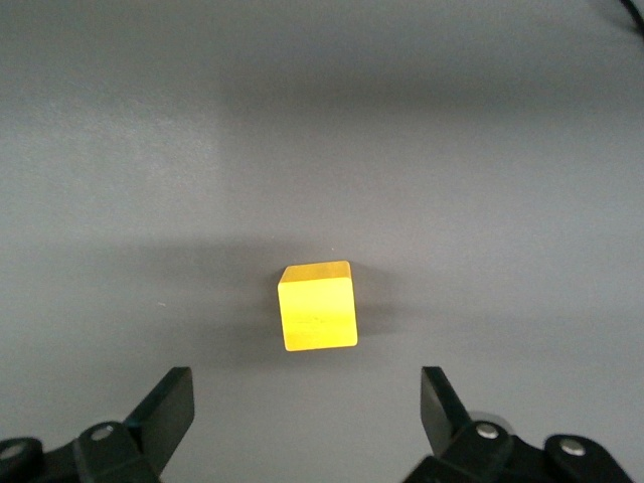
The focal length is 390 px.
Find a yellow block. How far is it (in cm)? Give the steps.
Pixel: (316, 291)
Edge pixels: (280, 310), (354, 302)
Size in pixels = sqrt((354 - 280)^2 + (310 - 302)^2) = 74 px
Physical size: about 4.7 cm
Depth = focal length * physical size / size in pixels = 390 * 4.7 / 74 = 24.8 cm
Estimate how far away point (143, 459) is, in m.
0.09
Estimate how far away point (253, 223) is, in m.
0.30
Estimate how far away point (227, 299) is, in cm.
31.2
